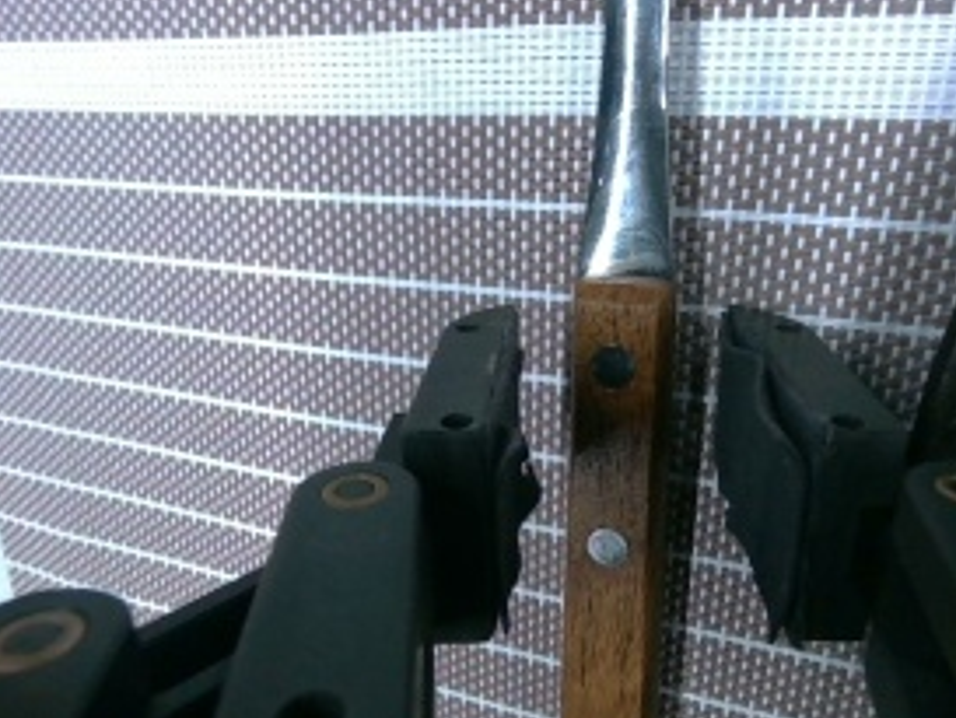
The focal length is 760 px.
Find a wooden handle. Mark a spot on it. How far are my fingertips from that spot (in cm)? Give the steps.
Where the fingertips would meet: pixel (604, 370), depth ≈ 10.8 cm
Wooden handle: pixel (625, 306), depth ≈ 9.1 cm
Ahead = object depth - fingertip depth = 9.1 - 10.8 = -1.7 cm
Right of the fingertips ≈ 0.2 cm
Down from the fingertips ≈ -0.7 cm
Distance = √(ahead² + right² + down²) = √((-1.7)² + 0.2² + (-0.7)²) = 1.8 cm
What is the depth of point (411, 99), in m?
0.110
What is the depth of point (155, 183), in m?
0.132
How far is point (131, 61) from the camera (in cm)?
12.6
